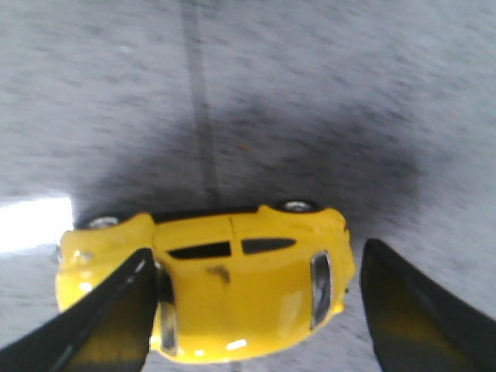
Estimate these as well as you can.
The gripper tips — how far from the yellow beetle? 0.4 cm
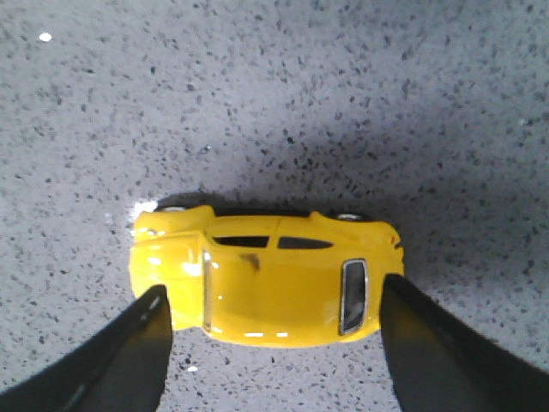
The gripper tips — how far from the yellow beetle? 2.1 cm
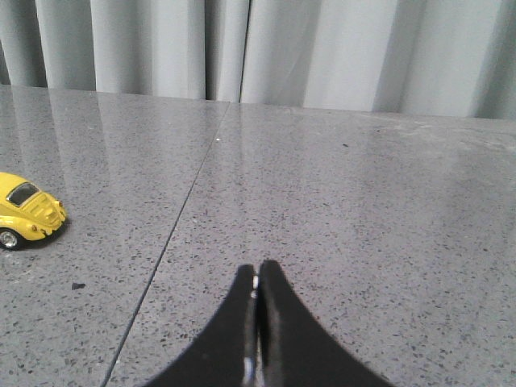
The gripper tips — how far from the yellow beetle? 21.5 cm
